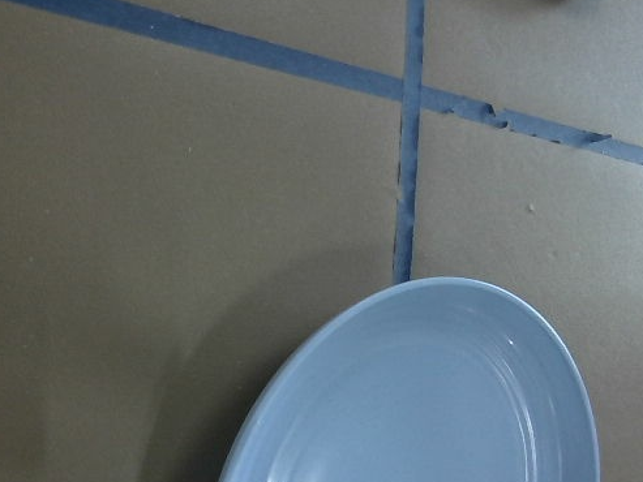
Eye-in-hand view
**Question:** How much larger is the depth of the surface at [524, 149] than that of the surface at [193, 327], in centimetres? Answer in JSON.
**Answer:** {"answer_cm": 9.6}

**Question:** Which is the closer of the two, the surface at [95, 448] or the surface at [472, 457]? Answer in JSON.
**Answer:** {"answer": "surface at [95, 448]"}

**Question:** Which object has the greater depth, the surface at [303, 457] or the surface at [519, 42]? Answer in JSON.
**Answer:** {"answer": "surface at [519, 42]"}

